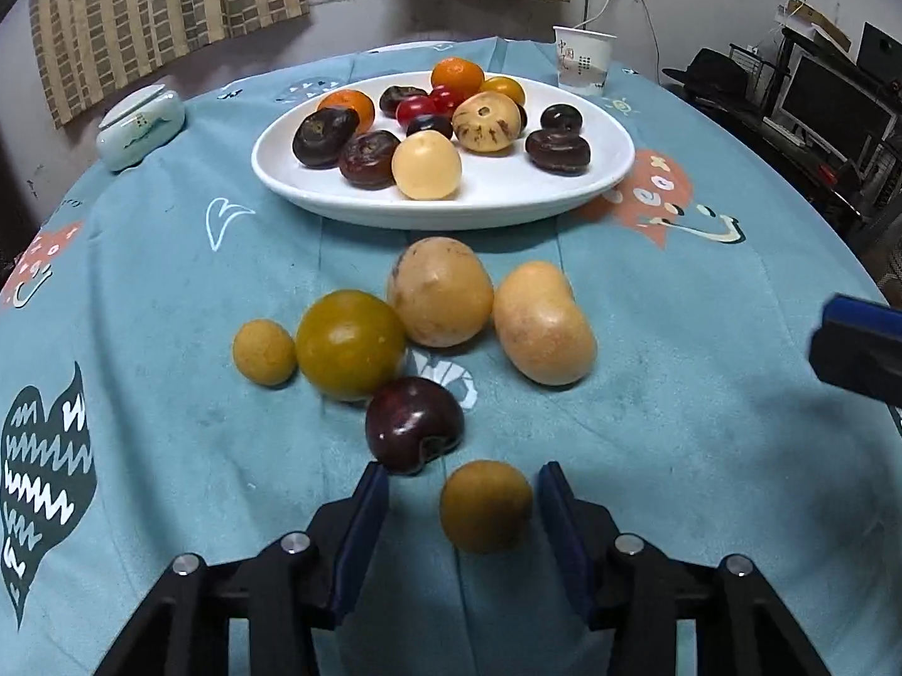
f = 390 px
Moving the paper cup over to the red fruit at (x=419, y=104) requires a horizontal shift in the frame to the left.
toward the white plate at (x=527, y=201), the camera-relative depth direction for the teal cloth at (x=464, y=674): farther
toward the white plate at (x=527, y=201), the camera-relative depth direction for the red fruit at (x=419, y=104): closer
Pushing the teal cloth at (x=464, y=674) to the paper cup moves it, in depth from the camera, farther
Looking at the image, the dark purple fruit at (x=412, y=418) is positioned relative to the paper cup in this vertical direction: down.
